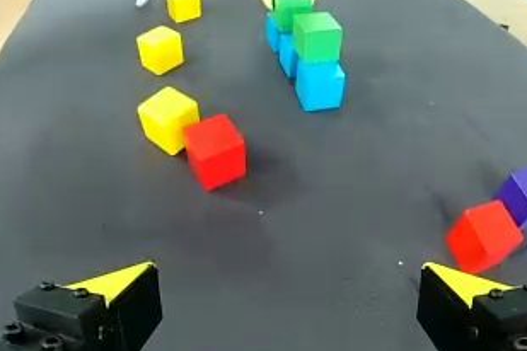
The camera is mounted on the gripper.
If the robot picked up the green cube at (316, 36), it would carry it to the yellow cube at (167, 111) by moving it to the left in the frame.
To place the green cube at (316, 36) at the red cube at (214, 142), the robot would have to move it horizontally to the left in the image.
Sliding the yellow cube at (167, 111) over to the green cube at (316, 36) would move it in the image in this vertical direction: up.
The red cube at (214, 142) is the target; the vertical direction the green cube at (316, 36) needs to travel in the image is down.
